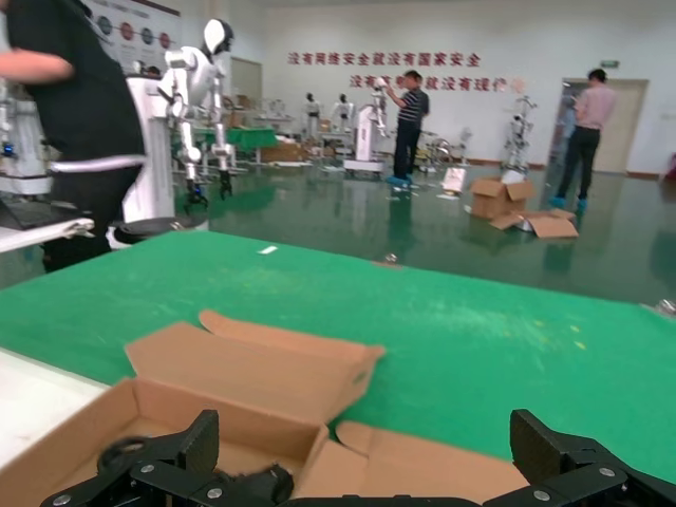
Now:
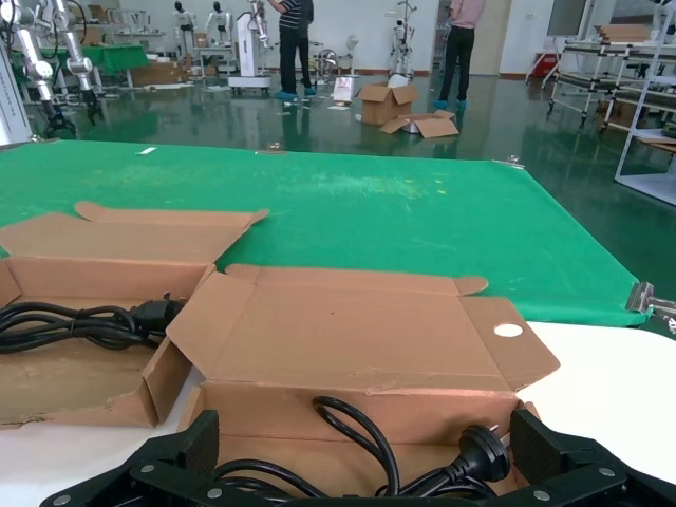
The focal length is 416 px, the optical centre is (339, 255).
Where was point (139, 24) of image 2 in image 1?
[274, 111]
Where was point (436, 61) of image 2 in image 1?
[554, 155]
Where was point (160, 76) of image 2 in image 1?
[284, 154]
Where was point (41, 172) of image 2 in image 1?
[176, 265]
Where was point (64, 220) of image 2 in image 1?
[188, 332]
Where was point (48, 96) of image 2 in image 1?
[192, 176]
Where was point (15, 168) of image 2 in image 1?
[156, 257]
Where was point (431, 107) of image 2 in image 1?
[546, 203]
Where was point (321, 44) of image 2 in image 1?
[435, 134]
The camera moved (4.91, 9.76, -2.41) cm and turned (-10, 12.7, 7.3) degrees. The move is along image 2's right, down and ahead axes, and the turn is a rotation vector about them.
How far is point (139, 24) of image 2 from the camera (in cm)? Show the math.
Same point in image 1: (274, 111)
Lens distortion: small
Corrected for the turn = (274, 111) rotated by (10, -12.7, -7.3) degrees = (138, 27)
Disparity in y = 27 − 24 = 3 px, too small to triangulate
Estimated depth ≈ 604.2 cm
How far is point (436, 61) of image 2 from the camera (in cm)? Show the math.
Same point in image 1: (554, 155)
Lens distortion: small
Corrected for the turn = (554, 155) rotated by (10, -12.7, -7.3) degrees = (439, 65)
Disparity in y = 65 − 61 = 4 px, too small to triangulate
Estimated depth ≈ 642.2 cm
